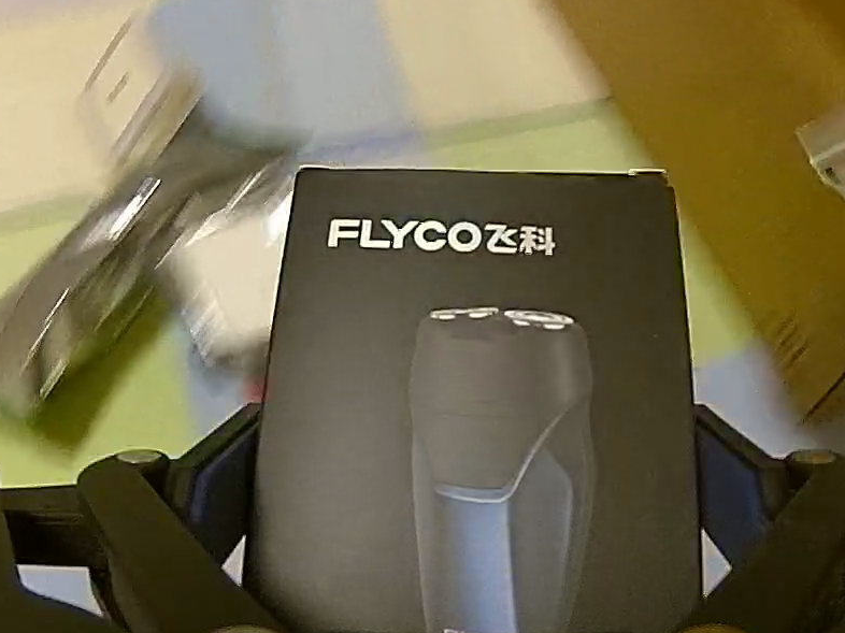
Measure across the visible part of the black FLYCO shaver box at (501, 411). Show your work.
Real size ≈ 7.4 cm
Edge pixels: (264, 407), (692, 415)
Apparent size = √((692 - 264)² + (415 - 407)²) = 428 px
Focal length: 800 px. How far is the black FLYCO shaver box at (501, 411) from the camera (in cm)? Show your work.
Distance = focal length · real size / apparent size = 800 · 7.4 / 428 = 13.8 cm
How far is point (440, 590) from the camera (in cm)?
11.8
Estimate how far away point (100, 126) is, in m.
0.393
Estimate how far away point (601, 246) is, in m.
0.152
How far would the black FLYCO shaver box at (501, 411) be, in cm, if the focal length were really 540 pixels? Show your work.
Distance = focal length · real size / apparent size = 540 · 7.4 / 428 = 9.3 cm
